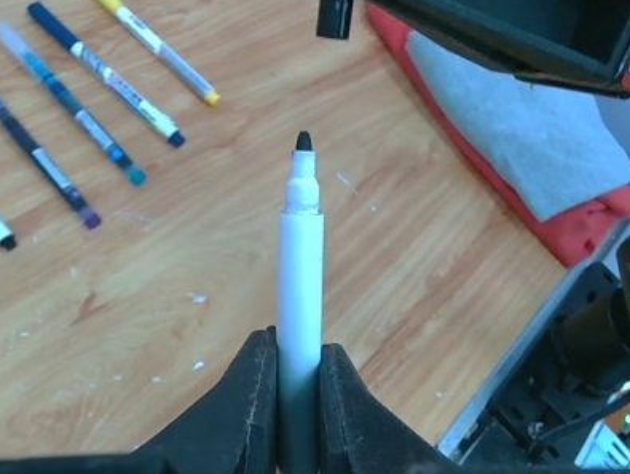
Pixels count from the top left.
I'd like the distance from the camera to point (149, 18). 484 millimeters
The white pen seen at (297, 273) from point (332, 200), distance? 343 millimeters
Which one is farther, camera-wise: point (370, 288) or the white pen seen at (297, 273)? Point (370, 288)
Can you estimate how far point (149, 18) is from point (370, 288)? 266 millimeters
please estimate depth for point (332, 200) 465 millimeters
